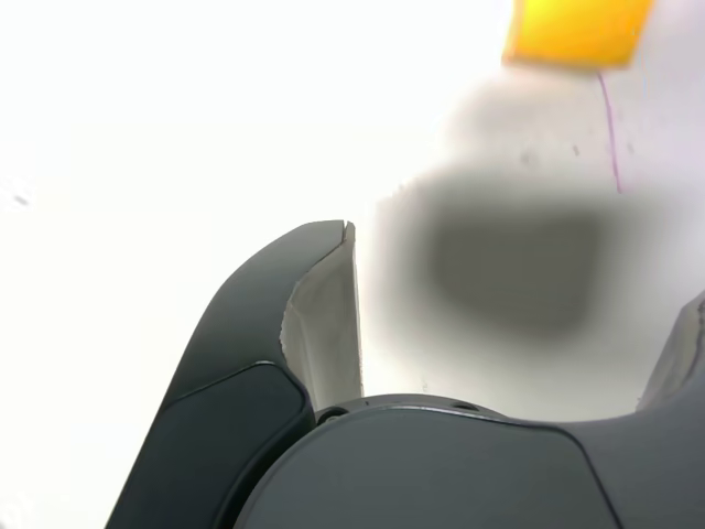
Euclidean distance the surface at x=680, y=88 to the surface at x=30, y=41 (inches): 12.5
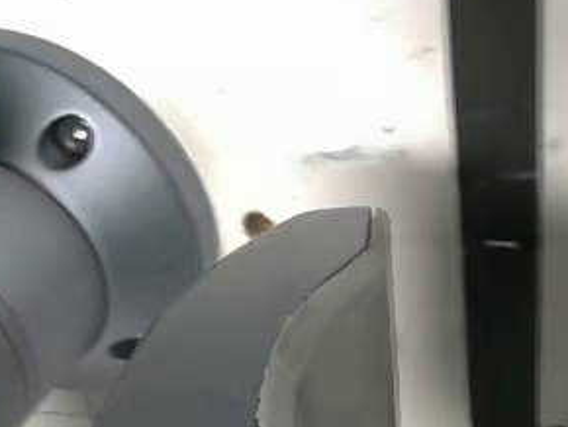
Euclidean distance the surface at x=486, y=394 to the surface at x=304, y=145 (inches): 3.4
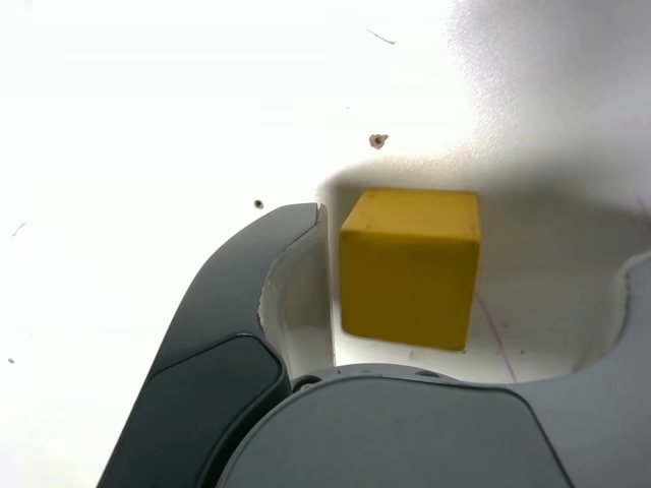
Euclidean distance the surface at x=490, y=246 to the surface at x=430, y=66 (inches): 2.6
